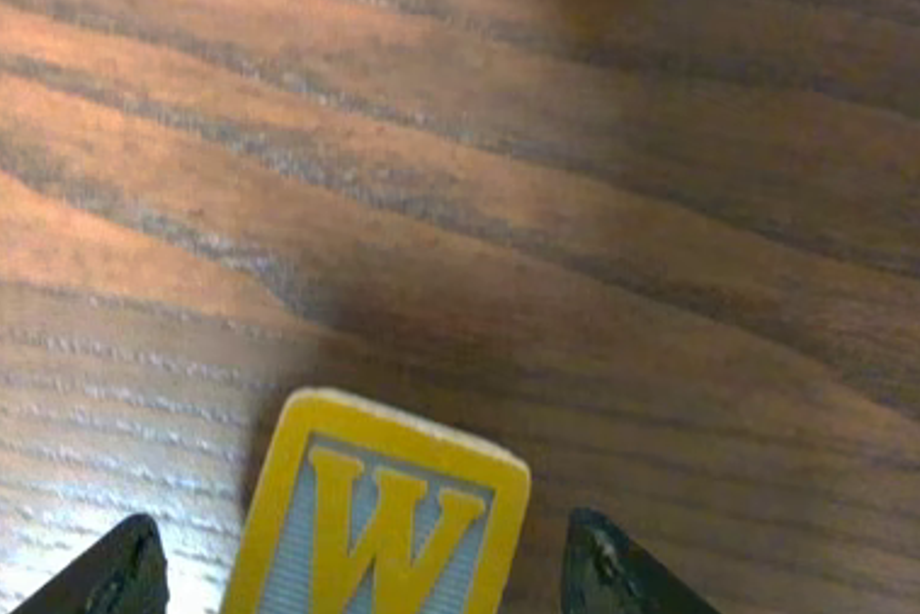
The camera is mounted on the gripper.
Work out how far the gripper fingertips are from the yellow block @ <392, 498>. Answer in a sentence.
Distance from the claw tips to the yellow block @ <392, 498> is estimated at 0.014 metres.
